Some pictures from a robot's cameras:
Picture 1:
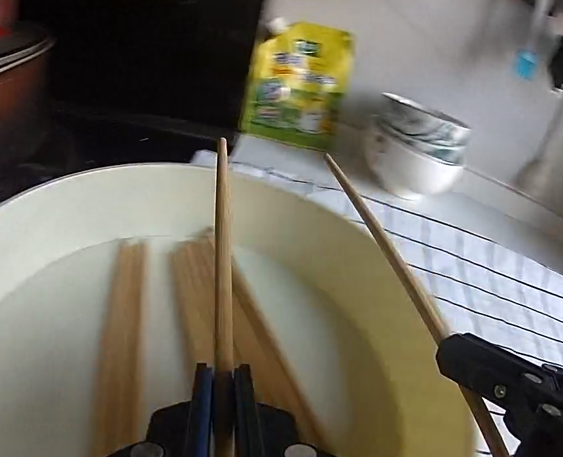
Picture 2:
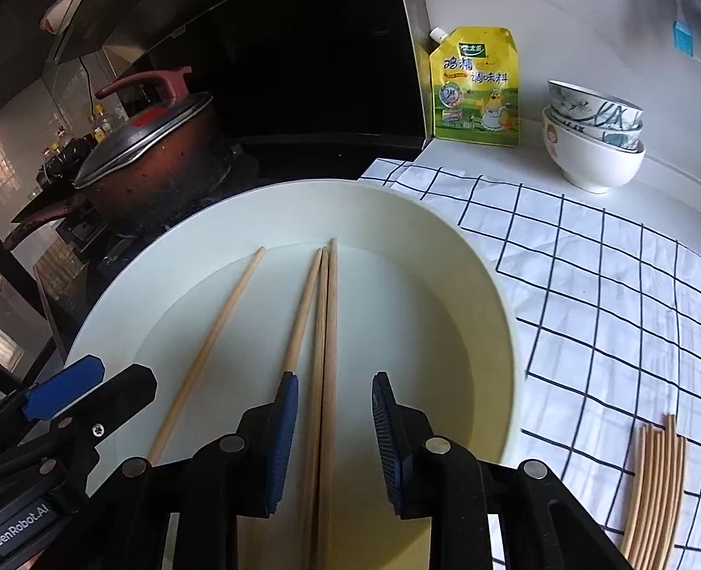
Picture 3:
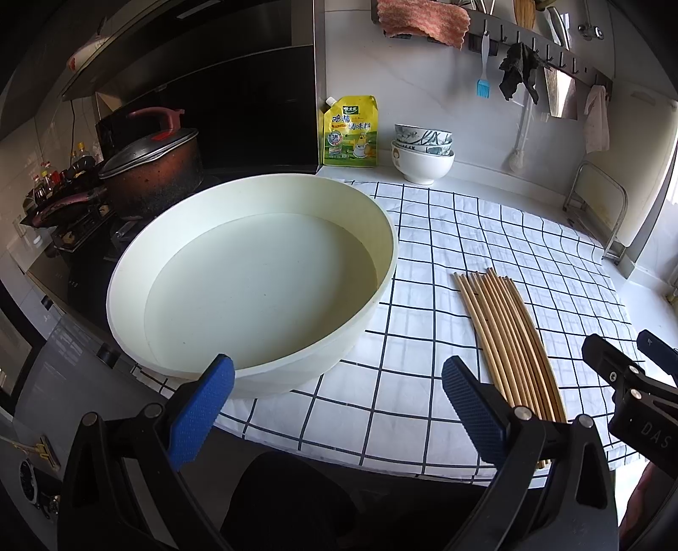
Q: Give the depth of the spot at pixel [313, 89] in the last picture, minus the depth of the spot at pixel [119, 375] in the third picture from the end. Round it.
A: 0.23 metres.
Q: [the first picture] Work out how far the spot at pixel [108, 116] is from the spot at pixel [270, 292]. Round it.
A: 0.39 metres.
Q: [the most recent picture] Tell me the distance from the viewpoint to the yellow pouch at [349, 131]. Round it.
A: 0.54 metres.
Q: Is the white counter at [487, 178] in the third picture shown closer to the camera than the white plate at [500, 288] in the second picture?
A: No.
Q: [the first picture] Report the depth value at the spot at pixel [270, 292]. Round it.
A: 0.28 metres.
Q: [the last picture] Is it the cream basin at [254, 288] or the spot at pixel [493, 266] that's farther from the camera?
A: The spot at pixel [493, 266].
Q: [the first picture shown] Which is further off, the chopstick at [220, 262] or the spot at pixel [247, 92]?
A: The spot at pixel [247, 92].
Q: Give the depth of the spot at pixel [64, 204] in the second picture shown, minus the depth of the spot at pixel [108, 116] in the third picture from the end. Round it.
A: -0.23 metres.
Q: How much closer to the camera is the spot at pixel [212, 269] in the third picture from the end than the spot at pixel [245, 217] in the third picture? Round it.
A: 0.08 metres.
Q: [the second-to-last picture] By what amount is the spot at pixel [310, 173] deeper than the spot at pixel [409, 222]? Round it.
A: 0.23 metres.
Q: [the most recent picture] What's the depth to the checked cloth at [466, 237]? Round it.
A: 0.37 metres.
